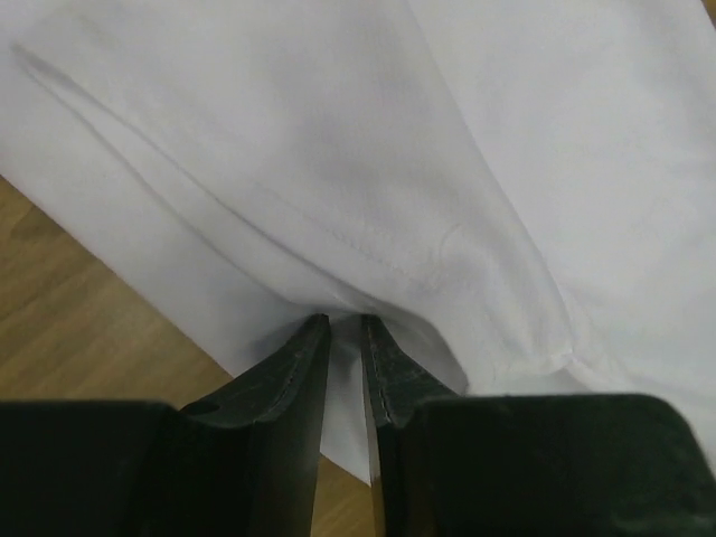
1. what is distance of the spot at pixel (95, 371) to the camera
The distance between the lens and the spot at pixel (95, 371) is 14.2cm.
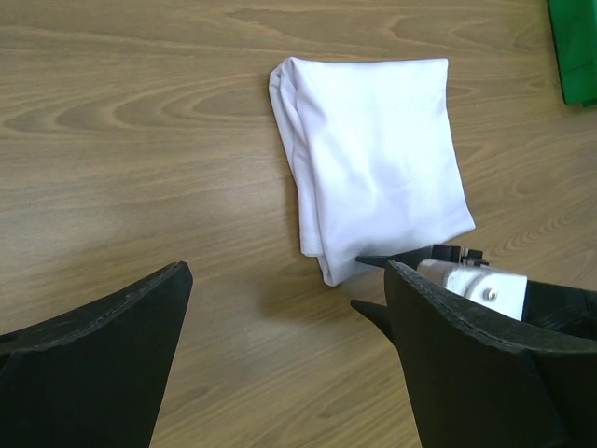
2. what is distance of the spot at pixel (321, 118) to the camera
The distance between the lens and the spot at pixel (321, 118) is 29.9cm.
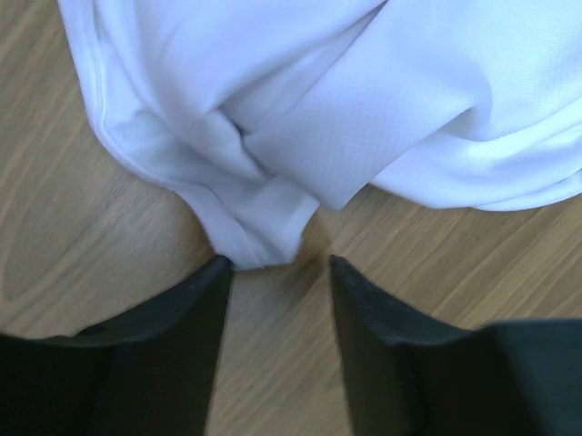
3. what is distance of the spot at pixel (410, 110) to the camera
The distance between the lens and the spot at pixel (410, 110) is 8.5cm.
